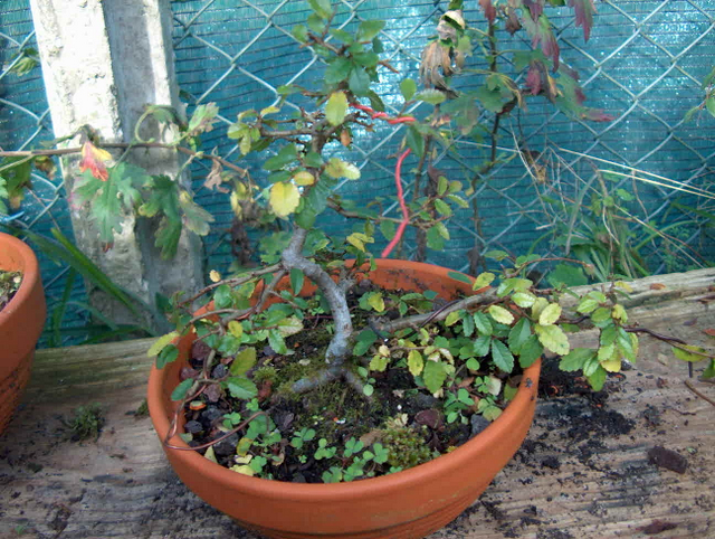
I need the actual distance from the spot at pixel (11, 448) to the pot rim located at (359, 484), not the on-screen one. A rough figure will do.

The estimated distance from the pot rim located at (359, 484) to the spot at pixel (11, 448) is 340 millimeters.

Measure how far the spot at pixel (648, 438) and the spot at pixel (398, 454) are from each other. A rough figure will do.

Going straight from the spot at pixel (648, 438) to the spot at pixel (398, 454) covers 220 millimeters.

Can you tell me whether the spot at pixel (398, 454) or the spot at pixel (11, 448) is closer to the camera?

Comparing the spot at pixel (398, 454) and the spot at pixel (11, 448), the smaller distance from the camera belongs to the spot at pixel (398, 454).

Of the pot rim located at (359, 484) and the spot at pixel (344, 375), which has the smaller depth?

Depth-wise, of the pot rim located at (359, 484) and the spot at pixel (344, 375), the nearer is the pot rim located at (359, 484).

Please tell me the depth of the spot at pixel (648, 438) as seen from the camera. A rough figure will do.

The scene depth at the spot at pixel (648, 438) is 742 millimeters.

